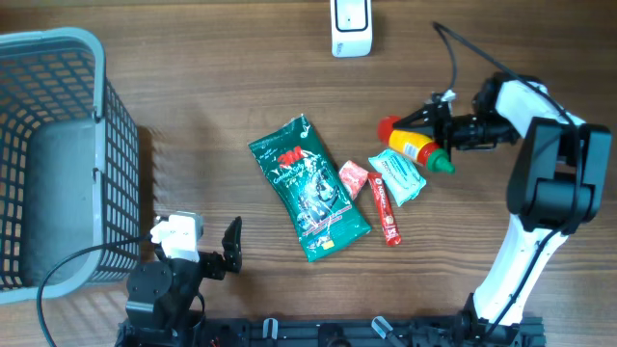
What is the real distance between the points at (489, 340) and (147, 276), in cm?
52.1
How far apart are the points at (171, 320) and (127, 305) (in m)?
0.09
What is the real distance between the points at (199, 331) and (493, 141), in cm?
59.3
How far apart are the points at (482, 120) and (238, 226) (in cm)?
46.3
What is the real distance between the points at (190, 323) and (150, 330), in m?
0.12
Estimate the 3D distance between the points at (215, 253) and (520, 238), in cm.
42.6
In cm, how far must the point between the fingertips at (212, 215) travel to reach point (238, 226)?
5.4
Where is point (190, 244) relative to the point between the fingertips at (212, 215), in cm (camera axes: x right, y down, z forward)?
-1.9, 3.8, -6.9
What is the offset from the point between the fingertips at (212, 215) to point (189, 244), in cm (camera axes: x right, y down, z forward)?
-2.0, 3.8, -7.2
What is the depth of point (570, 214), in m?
0.54
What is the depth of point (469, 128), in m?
0.78
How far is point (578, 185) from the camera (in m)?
0.54
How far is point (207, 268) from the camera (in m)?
0.68
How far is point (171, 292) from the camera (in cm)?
56.3
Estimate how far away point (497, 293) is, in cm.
63.9
